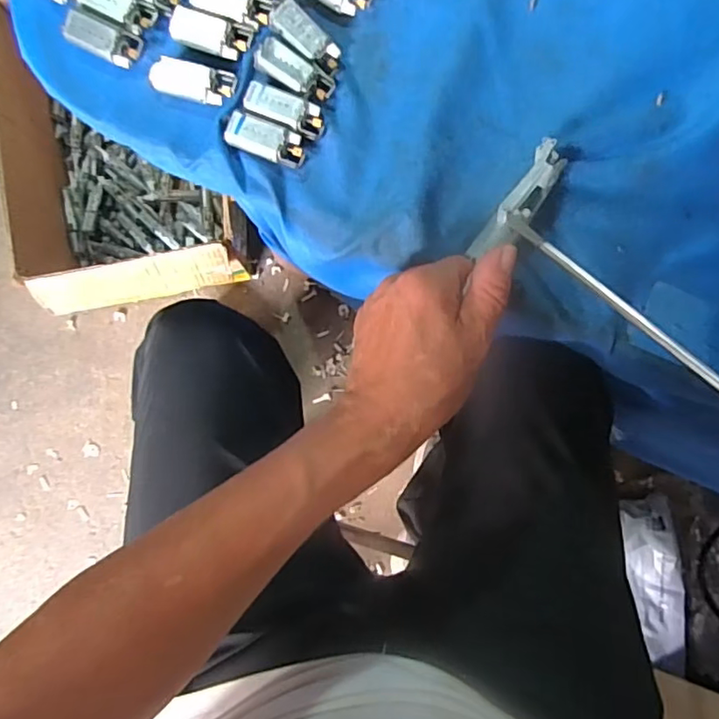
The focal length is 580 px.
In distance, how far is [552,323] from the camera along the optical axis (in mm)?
340

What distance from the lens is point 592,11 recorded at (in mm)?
353

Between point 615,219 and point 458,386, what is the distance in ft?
0.462

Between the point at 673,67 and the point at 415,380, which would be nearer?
the point at 415,380

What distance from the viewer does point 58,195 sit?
931mm

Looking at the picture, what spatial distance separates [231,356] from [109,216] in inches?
24.39

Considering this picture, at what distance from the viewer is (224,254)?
80.7 cm

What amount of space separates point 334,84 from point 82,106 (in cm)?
15.4

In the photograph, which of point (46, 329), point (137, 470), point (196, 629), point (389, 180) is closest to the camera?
point (196, 629)

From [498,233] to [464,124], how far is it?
0.073 m

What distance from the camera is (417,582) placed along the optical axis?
17.41 inches

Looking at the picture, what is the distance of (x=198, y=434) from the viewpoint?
45.0cm

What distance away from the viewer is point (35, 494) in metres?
0.968

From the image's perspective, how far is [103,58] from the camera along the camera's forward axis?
344 millimetres

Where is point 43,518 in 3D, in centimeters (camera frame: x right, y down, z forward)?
(-52.8, 26.5, 97.3)

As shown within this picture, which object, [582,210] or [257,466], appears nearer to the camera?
[257,466]

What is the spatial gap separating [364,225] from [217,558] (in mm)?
196

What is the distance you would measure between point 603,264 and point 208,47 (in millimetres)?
263

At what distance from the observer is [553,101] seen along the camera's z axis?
0.349 meters

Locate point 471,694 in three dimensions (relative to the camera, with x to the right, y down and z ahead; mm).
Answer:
(76, 228, 396)

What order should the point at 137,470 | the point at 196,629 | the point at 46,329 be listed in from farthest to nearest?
the point at 46,329 > the point at 137,470 > the point at 196,629

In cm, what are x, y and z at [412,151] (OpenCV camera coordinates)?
(3.1, -12.0, 33.7)
